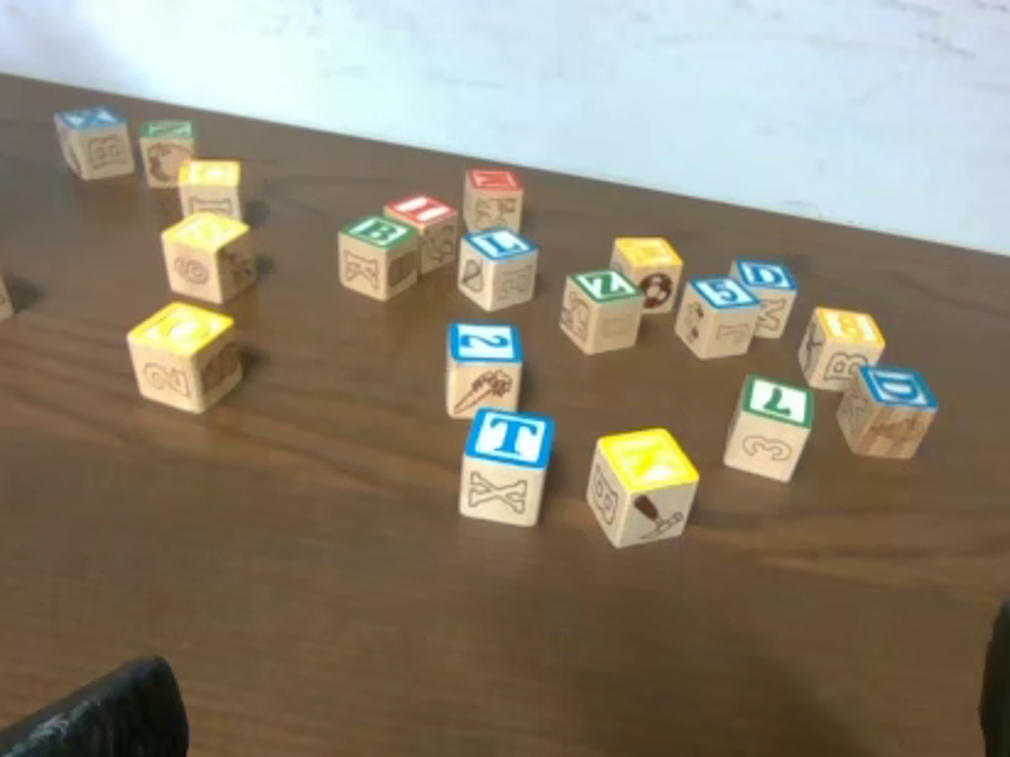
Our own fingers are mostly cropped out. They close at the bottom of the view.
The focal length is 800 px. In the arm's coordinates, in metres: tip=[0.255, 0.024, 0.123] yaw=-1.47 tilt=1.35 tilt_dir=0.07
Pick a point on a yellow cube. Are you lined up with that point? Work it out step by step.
Yellow cube: pixel (182, 344)
Spot straight below the gripper: below the image
Offset right in the image ≈ -0.143 m
Offset up in the image ≈ 0.212 m
Image right, in the arm's axes = (cos(yaw), sin(yaw)) = (cos(-1.47), sin(-1.47)) = (0.101, -0.995)
Image up, in the arm's axes = (-sin(yaw), cos(yaw)) = (0.995, 0.101)
Move = offset right × image right + offset up × image up = -0.143 × (0.101, -0.995) + 0.212 × (0.995, 0.101) = (0.196, 0.164) m
Target = tip + move = (0.255, 0.024) + (0.196, 0.164) = (0.451, 0.188) m
Distance to move = √(0.196² + 0.164²) = 0.256 m
Lined up (within 0.02 m)? 0.256 ≥ 0.02, so no
